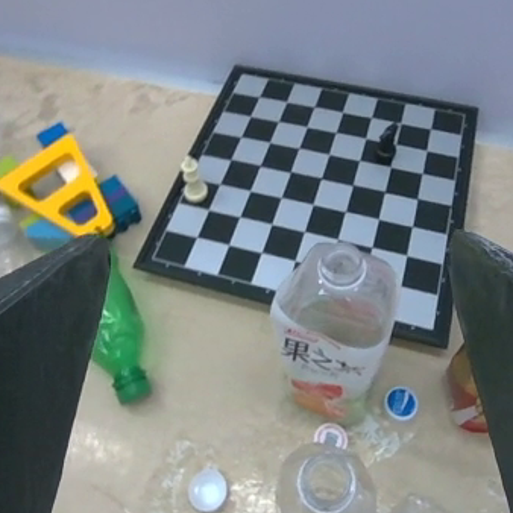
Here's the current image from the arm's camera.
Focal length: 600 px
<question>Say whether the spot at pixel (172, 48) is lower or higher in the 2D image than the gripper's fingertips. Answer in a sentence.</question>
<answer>In the 2D image, the spot at pixel (172, 48) appears higher than the gripper's fingertips.</answer>
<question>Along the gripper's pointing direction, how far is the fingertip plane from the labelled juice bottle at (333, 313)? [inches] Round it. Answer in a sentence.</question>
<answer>Ignoring sideways offset, the labelled juice bottle at (333, 313) is ahead of the fingertips along the tool axis by 4 in.</answer>
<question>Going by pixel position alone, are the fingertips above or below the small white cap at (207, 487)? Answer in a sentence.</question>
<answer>In the 2D image, the fingertips are above the small white cap at (207, 487).</answer>
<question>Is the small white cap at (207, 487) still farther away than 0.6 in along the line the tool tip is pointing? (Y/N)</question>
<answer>Y.</answer>
